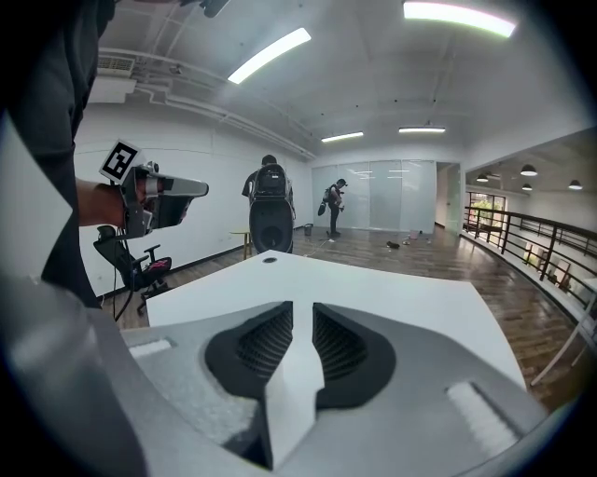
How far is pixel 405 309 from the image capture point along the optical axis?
27.0cm

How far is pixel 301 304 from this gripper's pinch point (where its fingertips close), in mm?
246

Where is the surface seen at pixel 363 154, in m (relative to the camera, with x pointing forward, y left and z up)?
(3.954, -1.917, 2.715)

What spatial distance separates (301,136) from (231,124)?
8.511 feet

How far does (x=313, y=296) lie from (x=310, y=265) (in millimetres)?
181

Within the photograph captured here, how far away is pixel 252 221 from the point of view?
3.155 feet

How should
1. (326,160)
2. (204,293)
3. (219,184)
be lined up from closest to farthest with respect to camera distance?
(204,293), (219,184), (326,160)

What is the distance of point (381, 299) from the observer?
319mm

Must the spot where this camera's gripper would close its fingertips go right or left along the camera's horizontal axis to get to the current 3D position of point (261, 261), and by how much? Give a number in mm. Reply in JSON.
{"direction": "left", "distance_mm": 172}

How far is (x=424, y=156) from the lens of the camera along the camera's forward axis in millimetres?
3019

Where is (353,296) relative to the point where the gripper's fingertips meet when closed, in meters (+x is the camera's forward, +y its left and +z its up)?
(0.238, -0.137, -0.099)

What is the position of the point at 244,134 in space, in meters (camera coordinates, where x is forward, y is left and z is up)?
(2.704, 1.353, 2.408)

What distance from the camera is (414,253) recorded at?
2.23 meters

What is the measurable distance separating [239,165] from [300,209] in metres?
2.59

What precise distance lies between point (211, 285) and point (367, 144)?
17.016 ft

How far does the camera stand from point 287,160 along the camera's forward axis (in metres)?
4.06

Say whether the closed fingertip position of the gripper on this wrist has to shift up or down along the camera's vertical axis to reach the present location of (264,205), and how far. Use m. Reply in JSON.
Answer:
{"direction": "up", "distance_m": 0.292}

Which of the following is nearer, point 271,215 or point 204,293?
point 204,293

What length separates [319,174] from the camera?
4.88 m

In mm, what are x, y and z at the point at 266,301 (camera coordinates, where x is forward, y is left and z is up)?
(339, 95, -161)

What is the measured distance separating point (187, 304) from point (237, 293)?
0.14m

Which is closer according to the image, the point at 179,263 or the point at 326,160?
the point at 179,263

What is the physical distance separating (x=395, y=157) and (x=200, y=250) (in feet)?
18.00

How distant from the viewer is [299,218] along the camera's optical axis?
4.93m

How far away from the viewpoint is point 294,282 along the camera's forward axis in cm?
42.3

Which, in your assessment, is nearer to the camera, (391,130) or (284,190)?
(284,190)

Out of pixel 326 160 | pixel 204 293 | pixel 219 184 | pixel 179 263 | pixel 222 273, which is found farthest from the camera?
pixel 326 160
